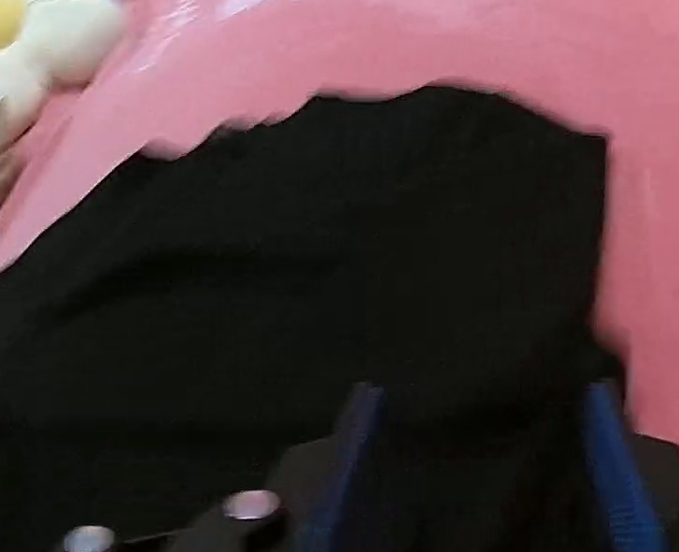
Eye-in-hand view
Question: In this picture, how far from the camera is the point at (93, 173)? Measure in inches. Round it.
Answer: Depth: 18 inches.

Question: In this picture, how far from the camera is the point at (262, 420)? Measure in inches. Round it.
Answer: That's 8 inches.

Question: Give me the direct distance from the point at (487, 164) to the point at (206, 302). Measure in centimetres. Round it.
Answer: Best guess: 14 centimetres.

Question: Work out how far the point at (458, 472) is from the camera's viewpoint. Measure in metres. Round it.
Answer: The point at (458, 472) sits about 0.18 metres away.

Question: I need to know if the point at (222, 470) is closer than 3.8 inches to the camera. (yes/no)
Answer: no

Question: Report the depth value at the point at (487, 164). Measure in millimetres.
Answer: 245 millimetres or so.

